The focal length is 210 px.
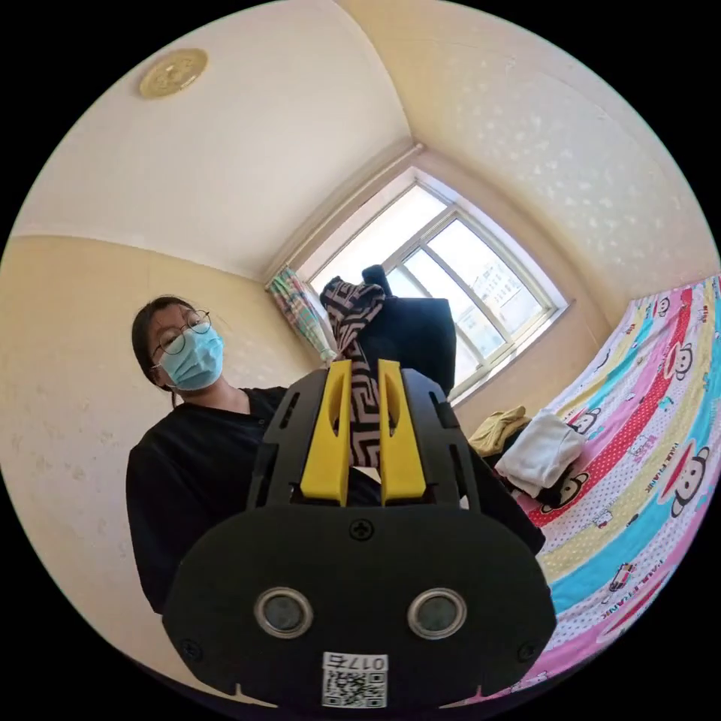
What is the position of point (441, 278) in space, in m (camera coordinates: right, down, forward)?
(0.695, -0.757, 1.619)

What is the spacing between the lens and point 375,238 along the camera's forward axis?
1859mm

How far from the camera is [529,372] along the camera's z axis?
3.777 feet

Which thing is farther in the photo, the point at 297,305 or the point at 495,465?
the point at 297,305

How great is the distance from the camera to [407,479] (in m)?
0.061

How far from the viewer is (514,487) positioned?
54.9 centimetres

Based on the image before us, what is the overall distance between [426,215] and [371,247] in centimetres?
63.6

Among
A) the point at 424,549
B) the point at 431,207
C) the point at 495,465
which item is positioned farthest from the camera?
the point at 431,207

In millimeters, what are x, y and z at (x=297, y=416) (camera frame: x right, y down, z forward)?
(-25, 20, 82)

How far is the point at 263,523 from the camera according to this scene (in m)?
0.043

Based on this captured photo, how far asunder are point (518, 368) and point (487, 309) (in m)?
0.540

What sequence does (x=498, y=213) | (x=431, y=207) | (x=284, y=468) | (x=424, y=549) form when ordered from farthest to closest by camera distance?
(x=431, y=207), (x=498, y=213), (x=284, y=468), (x=424, y=549)

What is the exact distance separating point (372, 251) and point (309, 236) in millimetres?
630

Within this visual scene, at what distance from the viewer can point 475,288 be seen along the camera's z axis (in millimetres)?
1506

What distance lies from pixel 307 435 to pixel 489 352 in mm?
1748

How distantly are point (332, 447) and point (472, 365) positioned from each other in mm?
1713

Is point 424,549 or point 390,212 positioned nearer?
point 424,549

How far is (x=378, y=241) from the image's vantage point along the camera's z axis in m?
1.849

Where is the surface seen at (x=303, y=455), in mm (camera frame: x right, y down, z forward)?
(-20, 31, 68)

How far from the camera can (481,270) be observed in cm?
147.9

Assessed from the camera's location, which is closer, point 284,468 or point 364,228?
point 284,468

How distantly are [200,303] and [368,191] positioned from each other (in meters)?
1.759

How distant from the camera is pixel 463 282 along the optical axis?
1.531 meters
